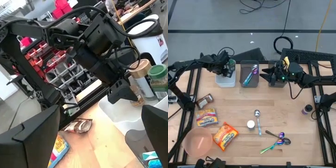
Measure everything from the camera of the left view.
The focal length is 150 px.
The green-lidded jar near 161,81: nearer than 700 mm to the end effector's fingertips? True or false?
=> true
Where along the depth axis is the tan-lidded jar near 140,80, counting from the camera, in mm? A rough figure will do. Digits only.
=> 410
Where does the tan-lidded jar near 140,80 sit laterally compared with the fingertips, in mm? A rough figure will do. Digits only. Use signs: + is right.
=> +137
